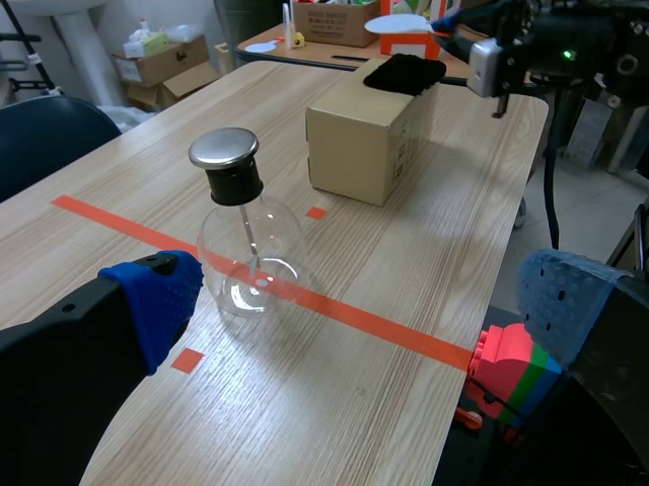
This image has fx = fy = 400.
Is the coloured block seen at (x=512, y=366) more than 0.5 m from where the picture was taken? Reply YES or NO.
NO
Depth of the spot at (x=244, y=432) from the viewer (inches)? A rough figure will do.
11
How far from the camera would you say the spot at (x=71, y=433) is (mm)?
71
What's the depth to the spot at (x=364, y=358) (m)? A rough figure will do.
0.33
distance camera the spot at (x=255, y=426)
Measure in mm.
290
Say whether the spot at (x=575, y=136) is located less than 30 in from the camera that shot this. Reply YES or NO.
NO
